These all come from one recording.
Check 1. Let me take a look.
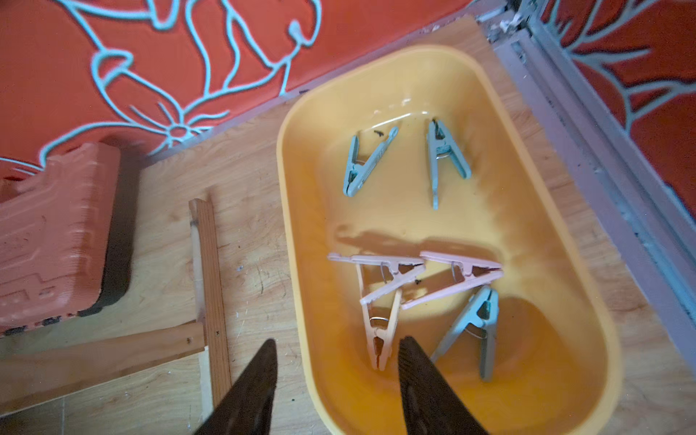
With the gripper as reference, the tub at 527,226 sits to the right.
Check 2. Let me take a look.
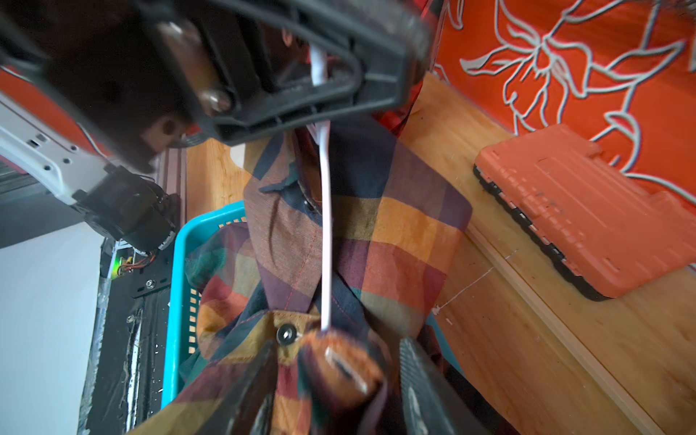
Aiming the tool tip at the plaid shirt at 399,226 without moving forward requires 0.04 metres to the right and 0.00 metres up.
